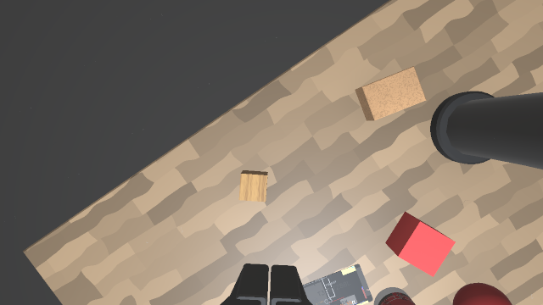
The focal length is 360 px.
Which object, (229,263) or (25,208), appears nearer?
(229,263)

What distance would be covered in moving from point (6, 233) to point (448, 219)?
1.523m

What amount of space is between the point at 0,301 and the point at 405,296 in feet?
5.110

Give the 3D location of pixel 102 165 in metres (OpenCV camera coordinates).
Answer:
(-0.622, 0.048, 1.335)

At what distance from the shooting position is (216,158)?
46.6cm

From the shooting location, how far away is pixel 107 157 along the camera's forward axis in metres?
1.332

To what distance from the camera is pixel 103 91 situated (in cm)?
131.4

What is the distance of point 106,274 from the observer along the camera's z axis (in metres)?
0.478

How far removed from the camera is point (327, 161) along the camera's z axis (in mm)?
465

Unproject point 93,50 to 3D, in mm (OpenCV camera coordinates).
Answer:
(-638, -367, 1303)

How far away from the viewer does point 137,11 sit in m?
1.292

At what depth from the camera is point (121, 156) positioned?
4.370 feet

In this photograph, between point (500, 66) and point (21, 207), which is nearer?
point (500, 66)

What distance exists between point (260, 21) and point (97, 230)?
1.015 metres

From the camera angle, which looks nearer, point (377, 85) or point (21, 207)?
point (377, 85)

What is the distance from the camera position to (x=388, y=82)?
0.420 m

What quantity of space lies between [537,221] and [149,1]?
1.291 meters
